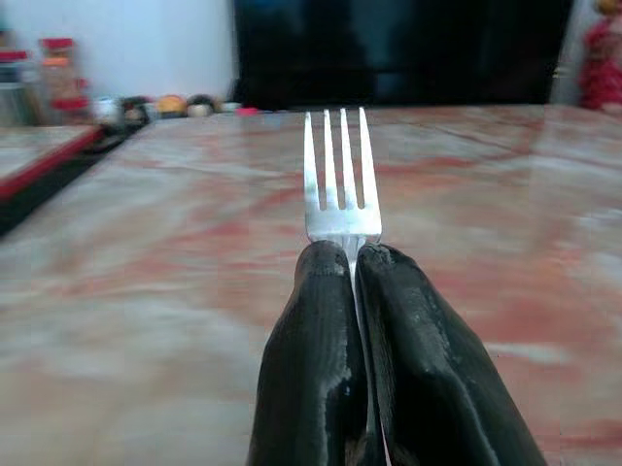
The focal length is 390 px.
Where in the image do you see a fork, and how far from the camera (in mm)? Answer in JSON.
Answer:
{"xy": [342, 223], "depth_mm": 116}

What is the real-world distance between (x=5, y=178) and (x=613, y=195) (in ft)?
2.40

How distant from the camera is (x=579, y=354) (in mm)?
218

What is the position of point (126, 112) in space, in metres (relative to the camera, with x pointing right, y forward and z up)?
(-0.638, 1.354, 0.420)

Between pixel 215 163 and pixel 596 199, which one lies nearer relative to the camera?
pixel 596 199

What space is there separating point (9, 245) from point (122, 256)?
0.12 metres

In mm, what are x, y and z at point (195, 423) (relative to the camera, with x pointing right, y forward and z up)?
(-54, 184, -89)

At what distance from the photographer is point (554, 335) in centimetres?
23.1

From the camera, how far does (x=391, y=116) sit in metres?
0.86

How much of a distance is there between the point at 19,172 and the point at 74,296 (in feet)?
1.25

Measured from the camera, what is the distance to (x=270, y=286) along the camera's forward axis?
0.28 meters

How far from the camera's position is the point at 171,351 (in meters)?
0.23

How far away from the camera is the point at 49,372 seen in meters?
0.22

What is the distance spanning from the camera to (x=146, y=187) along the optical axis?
1.530 feet

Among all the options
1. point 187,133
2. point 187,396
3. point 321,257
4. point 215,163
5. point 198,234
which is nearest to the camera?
point 321,257

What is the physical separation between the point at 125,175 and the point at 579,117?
0.95 m

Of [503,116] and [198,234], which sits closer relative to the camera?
[198,234]

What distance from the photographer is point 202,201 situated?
42.0cm
